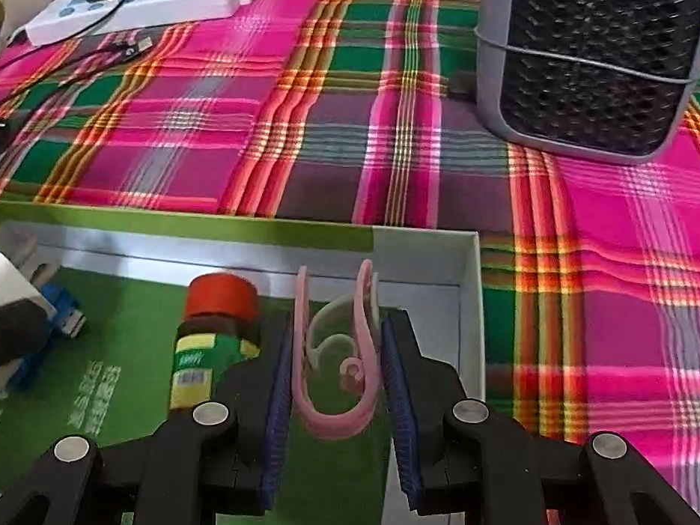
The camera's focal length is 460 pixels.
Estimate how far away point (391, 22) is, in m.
0.341
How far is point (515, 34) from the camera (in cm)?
18.5
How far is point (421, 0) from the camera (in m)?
0.370
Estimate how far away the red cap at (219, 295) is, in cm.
16.4
